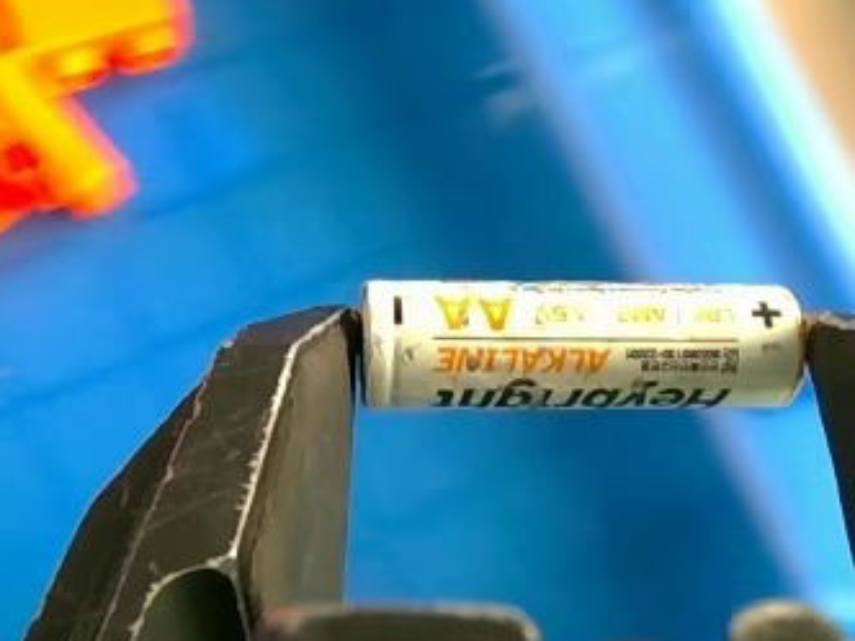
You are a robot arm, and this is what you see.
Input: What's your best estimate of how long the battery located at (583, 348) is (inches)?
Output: 1.8 in
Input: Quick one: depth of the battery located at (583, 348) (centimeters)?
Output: 10.5 cm
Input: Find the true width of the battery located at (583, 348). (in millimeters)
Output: 13 mm
